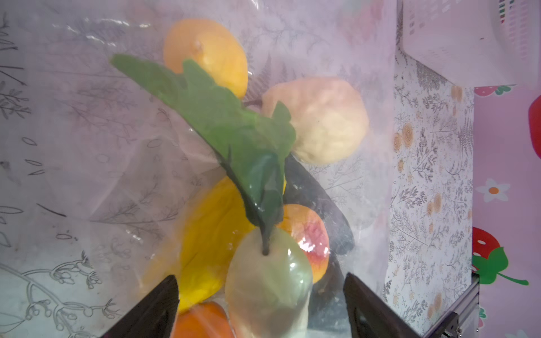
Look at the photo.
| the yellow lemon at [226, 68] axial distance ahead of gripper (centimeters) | 7.6 |
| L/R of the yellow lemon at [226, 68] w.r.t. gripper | left |
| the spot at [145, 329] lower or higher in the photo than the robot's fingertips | lower |
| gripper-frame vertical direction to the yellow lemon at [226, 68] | up |
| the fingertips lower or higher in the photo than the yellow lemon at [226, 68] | lower |
